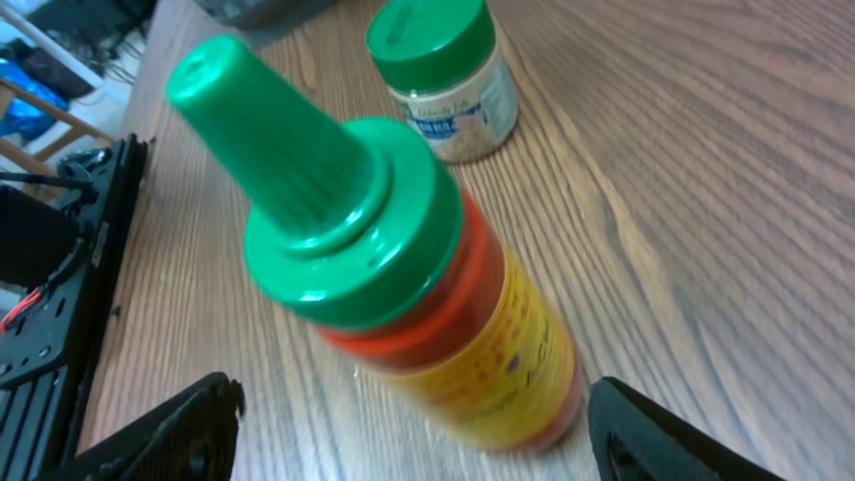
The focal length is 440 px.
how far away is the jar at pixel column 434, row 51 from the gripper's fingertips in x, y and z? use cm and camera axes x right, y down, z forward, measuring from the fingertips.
(0.6, -12.4, 11.1)
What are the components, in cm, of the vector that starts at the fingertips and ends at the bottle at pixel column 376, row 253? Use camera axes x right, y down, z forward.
(-0.8, -3.2, -2.4)
